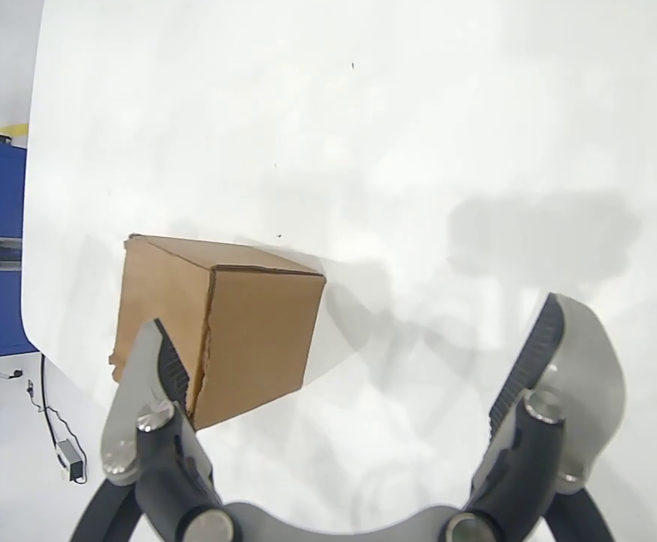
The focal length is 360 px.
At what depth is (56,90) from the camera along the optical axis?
0.49 metres

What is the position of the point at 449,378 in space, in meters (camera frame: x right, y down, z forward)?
(0.063, 0.053, 0.174)

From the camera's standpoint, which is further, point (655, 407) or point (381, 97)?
point (381, 97)

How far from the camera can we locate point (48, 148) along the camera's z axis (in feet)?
1.66

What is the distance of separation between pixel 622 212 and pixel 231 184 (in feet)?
0.76

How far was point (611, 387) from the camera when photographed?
68 millimetres

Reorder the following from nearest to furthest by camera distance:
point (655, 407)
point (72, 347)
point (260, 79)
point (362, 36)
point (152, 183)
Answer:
point (655, 407)
point (362, 36)
point (260, 79)
point (152, 183)
point (72, 347)

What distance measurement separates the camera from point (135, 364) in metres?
0.10

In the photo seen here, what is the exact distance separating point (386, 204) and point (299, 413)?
141mm

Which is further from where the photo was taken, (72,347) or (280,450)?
(72,347)

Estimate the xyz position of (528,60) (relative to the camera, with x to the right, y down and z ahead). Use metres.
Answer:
(0.090, -0.094, 0.160)

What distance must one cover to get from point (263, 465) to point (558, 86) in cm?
27.7

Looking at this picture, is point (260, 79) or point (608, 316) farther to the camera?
point (260, 79)

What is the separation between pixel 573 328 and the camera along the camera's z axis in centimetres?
7.5

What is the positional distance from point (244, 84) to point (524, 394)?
10.70 inches

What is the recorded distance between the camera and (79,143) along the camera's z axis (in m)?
0.44

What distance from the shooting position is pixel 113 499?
71 mm

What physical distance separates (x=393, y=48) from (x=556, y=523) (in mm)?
218

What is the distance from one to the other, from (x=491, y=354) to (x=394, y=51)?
0.17 meters

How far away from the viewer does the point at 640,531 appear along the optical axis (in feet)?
0.42

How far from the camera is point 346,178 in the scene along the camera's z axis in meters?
0.21

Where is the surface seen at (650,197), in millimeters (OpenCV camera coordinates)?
(125, -29, 133)

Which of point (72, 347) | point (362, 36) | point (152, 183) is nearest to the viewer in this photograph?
point (362, 36)
